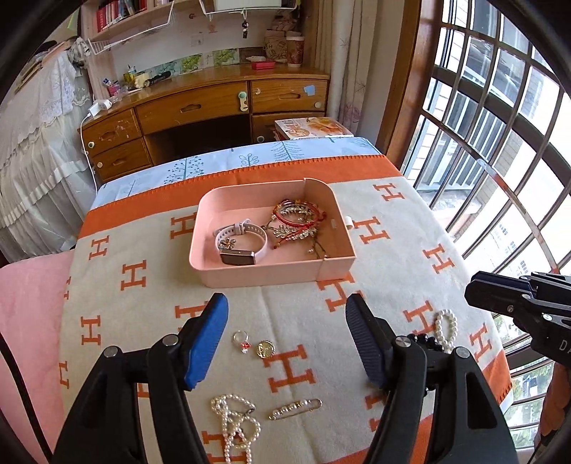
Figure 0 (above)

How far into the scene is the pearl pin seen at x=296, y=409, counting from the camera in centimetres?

Roughly 17.1cm.

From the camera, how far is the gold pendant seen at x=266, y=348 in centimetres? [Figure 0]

Roughly 20.8cm.

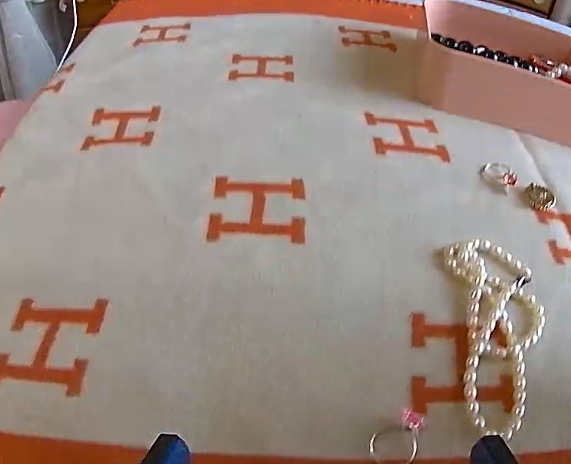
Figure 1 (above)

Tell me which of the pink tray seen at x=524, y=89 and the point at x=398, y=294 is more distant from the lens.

The pink tray seen at x=524, y=89.

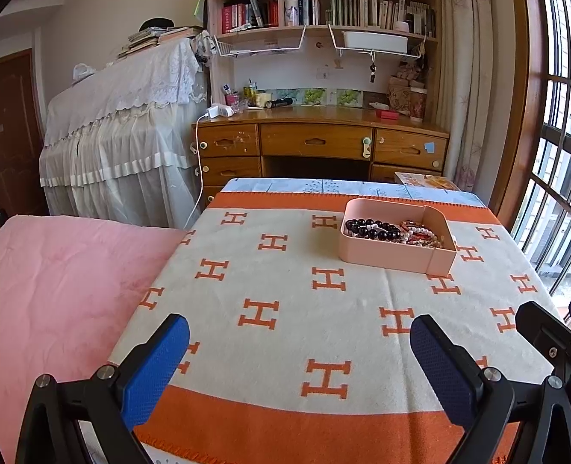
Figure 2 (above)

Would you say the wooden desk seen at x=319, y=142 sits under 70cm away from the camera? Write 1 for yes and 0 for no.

0

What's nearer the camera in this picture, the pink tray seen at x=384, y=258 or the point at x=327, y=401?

The point at x=327, y=401.

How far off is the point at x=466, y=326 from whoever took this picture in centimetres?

Roughly 26.3cm.

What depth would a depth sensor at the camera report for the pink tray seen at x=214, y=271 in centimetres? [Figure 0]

Roughly 21.7cm.

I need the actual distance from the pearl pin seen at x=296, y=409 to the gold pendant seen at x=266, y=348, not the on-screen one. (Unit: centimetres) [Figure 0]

Roughly 7.4cm.

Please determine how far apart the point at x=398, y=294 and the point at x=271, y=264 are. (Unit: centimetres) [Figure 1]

Roughly 5.7cm.

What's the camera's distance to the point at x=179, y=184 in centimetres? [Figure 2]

Roughly 126.1cm.

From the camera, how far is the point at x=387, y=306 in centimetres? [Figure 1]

Roughly 18.9cm.

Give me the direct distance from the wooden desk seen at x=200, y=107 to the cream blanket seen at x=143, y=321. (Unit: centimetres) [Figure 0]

Roughly 84.8cm.

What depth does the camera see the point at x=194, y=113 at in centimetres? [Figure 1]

Roughly 28.3cm.

